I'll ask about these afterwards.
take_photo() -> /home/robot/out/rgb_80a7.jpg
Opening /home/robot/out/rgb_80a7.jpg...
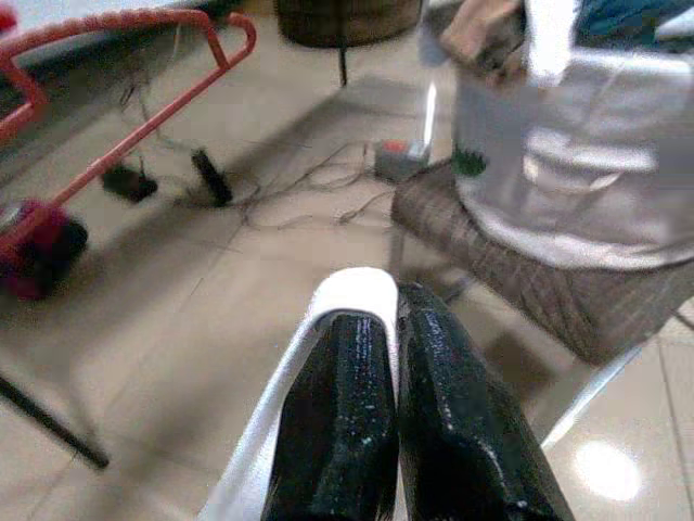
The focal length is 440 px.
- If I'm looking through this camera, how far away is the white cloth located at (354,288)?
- The depth is 3.4 inches.
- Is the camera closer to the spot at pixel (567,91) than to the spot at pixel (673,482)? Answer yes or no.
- Yes.
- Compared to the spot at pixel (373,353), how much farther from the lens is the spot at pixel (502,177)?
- Looks like 19.0 inches.
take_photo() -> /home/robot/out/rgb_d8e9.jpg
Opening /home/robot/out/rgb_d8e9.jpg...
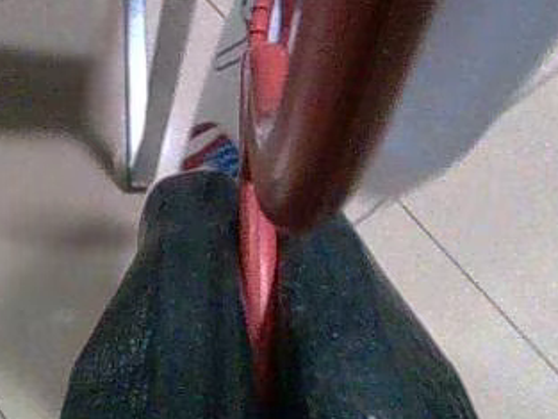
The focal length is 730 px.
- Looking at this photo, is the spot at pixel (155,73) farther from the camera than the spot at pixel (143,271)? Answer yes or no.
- Yes.
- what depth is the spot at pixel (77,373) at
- The spot at pixel (77,373) sits about 2.6 inches away.
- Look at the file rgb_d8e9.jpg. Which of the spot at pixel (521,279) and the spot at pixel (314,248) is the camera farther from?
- The spot at pixel (521,279).
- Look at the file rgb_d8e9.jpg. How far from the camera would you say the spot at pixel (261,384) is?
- Depth: 2.7 inches.
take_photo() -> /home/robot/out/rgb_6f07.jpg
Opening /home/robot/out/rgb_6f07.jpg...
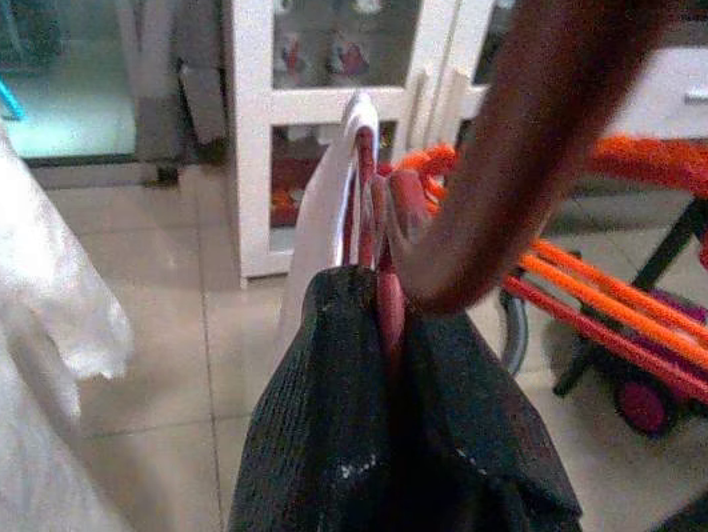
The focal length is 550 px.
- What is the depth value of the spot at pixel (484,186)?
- The depth is 2.0 inches.
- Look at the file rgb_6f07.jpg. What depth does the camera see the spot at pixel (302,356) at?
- I'd say 2.7 inches.
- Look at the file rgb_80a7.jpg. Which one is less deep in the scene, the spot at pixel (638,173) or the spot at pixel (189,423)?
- The spot at pixel (638,173) is closer.
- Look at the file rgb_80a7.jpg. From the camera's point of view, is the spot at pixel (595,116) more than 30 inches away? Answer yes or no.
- No.
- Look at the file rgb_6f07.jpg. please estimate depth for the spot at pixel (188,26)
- About 37.4 inches from the camera.
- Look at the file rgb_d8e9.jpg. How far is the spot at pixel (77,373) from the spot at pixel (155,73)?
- Looks like 24.5 inches.
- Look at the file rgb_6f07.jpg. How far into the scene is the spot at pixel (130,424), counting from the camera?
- Looks like 34.9 inches.
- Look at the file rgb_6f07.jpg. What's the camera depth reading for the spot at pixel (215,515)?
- I'd estimate 32.2 inches.
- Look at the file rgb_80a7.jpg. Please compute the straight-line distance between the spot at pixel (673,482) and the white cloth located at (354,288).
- ~36.5 inches
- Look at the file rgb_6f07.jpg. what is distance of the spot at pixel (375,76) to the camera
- About 35.7 inches from the camera.
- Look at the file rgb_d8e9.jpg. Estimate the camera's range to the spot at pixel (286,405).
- Somewhere near 2.5 inches.
